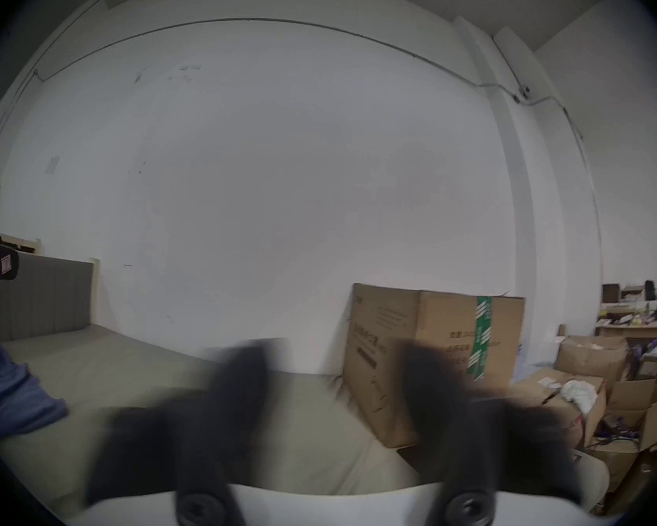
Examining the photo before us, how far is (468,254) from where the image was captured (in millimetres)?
1320

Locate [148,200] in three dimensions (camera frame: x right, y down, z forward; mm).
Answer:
(-1021, -333, 946)

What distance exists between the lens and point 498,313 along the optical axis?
59.0cm

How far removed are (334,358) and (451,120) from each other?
1.986 metres

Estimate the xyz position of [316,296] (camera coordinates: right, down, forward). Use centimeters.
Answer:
(-6.0, 16.8, 110.1)

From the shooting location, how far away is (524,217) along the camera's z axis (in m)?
1.382

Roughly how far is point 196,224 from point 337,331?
91.3 centimetres

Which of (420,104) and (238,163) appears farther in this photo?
(420,104)

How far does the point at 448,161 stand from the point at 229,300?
1.671 m

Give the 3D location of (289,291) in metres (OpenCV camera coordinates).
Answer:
(-0.193, 0.139, 1.076)

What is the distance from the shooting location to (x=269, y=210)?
1081mm

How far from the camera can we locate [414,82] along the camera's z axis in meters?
1.365

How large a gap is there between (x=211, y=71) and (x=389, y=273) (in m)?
1.869

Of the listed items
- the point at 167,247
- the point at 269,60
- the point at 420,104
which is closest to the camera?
the point at 167,247

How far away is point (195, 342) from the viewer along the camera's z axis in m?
0.954

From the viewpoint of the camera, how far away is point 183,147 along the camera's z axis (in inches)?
39.33

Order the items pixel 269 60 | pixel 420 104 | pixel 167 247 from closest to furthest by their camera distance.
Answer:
pixel 167 247
pixel 269 60
pixel 420 104

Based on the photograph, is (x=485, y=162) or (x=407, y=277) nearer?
(x=407, y=277)

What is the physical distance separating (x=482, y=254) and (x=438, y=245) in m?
0.440

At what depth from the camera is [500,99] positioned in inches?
56.90

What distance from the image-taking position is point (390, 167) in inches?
48.53

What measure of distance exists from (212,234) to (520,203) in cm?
234.6

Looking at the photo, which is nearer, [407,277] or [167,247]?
[167,247]
